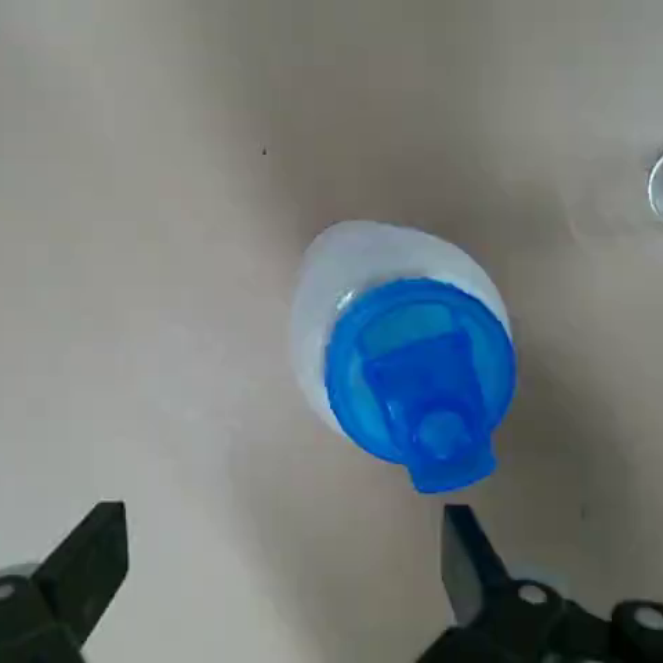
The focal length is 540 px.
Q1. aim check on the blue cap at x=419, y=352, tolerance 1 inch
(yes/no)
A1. No.

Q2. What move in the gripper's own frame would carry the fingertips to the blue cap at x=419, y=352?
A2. Right: 4.0 cm / up: 4.5 cm / forward: 1.5 cm.

